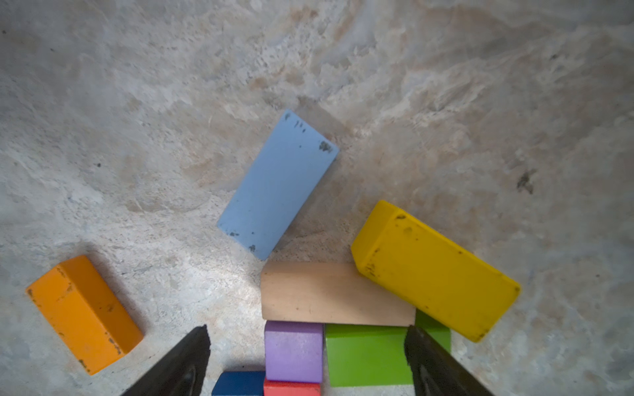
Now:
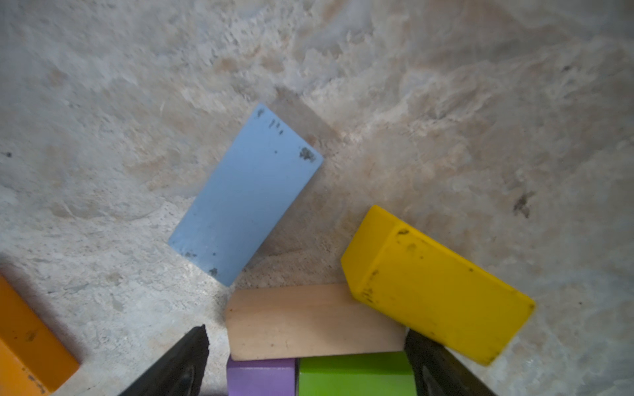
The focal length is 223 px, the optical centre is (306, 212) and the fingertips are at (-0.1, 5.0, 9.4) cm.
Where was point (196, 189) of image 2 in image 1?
[236, 183]
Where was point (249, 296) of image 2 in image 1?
[280, 265]
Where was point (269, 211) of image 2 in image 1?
[295, 198]
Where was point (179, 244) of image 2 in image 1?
[225, 225]
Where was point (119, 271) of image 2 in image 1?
[176, 254]
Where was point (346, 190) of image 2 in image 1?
[360, 178]
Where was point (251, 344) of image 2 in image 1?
[280, 306]
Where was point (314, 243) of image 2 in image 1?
[334, 225]
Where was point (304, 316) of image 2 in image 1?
[326, 285]
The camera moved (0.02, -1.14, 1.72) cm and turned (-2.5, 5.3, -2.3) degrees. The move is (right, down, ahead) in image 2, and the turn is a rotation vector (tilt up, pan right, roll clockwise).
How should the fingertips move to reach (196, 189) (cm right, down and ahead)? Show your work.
In image 1: (236, 183)
Lens distortion: small
With the camera's turn undone = (236, 183) rotated by (2.5, -5.3, 2.3) degrees = (213, 169)
Parallax in y = 169 − 189 = -20 px
Pixels from centre = 169 − 212 = -43 px
Depth = (focal length × move down − pixels from centre × move ahead) ÷ parallax = (223 × (-1.14) − (-43) × 1.72) ÷ (-20) = (-254.22 − (-73.96)) ÷ (-20) = -180.26 ÷ (-20) = 9.0 cm
Right of the camera = (x − centre x) × depth ÷ focal length = (196 − 306) × 9.0 ÷ 223 = -4.4 cm
Down from the camera = (y − centre y) × depth ÷ focal length = (189 − 212) × 9.0 ÷ 223 = -0.9 cm
From the fingertips = (right, down, depth) − fingertips = (-4.4, -0.9, 9.0) − (-0.1, 5.0, 9.4) = (-4.3, -5.9, -0.4) cm
Would closing now pinch that exact spot? no
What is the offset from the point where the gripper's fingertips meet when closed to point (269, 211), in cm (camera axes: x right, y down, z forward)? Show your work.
In image 1: (295, 198)
Lens distortion: small
With the camera's turn undone = (295, 198) rotated by (2.5, -5.3, 2.3) degrees = (275, 187)
Parallax in y = 187 − 211 = -24 px
Pixels from centre = 187 − 212 = -25 px
Depth = (focal length × move down − pixels from centre × move ahead) ÷ parallax = (223 × (-1.14) − (-25) × 1.72) ÷ (-24) = (-254.22 − (-43)) ÷ (-24) = -211.22 ÷ (-24) = 8.8 cm
Right of the camera = (x − centre x) × depth ÷ focal length = (269 − 306) × 8.8 ÷ 223 = -1.5 cm
Down from the camera = (y − centre y) × depth ÷ focal length = (211 − 212) × 8.8 ÷ 223 = 0.0 cm
From the fingertips = (right, down, depth) − fingertips = (-1.5, 0.0, 8.8) − (-0.1, 5.0, 9.4) = (-1.4, -5.0, -0.6) cm
Would closing now pinch that exact spot? no
